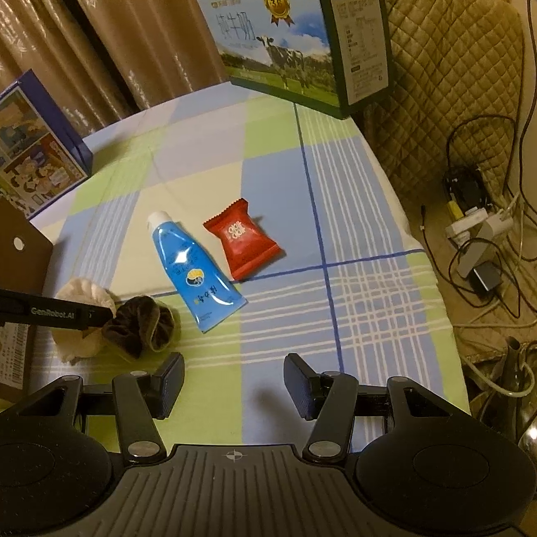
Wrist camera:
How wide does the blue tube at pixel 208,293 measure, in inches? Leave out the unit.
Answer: 1.7
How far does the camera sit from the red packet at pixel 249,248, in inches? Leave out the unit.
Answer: 10.7
